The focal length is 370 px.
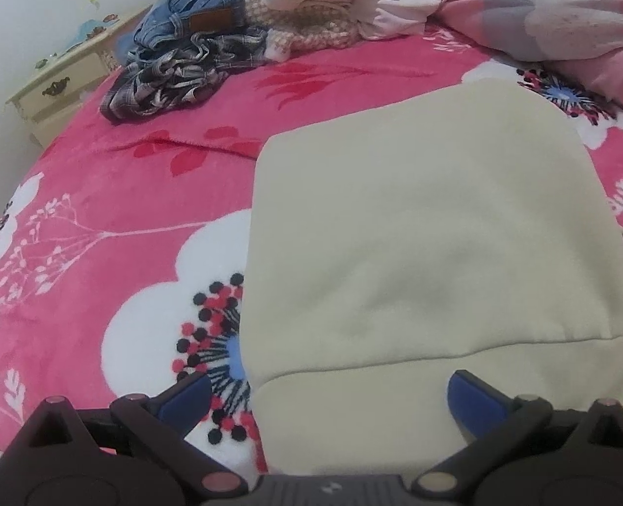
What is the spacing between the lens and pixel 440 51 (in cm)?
42.0

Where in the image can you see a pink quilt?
[622,28]

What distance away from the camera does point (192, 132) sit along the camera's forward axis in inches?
15.76

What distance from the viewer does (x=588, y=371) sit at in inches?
5.52

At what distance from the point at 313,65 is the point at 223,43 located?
0.478ft

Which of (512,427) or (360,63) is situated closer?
(512,427)

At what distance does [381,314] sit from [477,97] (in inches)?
7.14

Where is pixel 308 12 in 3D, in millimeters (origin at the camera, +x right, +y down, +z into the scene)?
(-10, -350, 450)

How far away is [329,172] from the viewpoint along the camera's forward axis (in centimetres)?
22.9

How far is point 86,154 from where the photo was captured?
448 millimetres

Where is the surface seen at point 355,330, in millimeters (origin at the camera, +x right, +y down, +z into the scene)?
(20, 36, 168)

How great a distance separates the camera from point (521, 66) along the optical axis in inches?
14.58

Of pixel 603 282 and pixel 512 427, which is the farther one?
pixel 603 282

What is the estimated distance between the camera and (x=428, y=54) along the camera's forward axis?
41.6cm

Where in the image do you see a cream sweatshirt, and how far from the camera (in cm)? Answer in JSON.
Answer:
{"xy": [425, 249], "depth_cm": 18.1}

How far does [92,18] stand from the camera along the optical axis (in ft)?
3.691

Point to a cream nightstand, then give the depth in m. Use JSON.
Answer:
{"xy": [57, 87], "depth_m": 0.975}

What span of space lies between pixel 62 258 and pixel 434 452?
0.374 meters

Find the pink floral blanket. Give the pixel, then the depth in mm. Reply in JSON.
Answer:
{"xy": [106, 190], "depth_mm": 377}

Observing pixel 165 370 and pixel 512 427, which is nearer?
pixel 512 427

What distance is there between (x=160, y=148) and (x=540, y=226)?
398 millimetres
